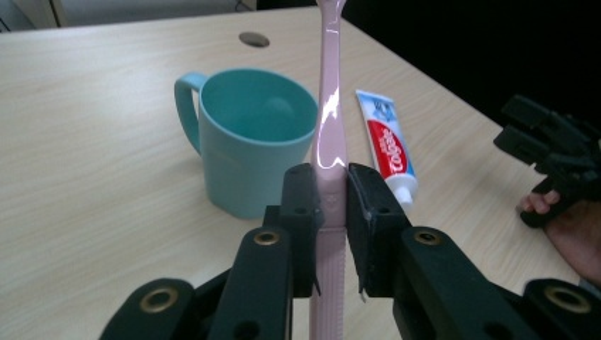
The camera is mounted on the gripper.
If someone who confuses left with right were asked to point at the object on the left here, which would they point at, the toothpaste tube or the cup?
the toothpaste tube

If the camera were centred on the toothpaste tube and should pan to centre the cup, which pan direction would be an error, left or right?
right

